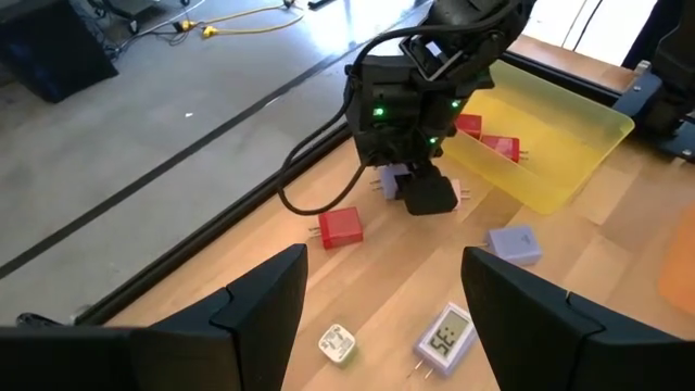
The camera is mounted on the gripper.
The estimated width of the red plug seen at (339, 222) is 5.5cm.
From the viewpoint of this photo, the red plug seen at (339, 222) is 47.7cm away.
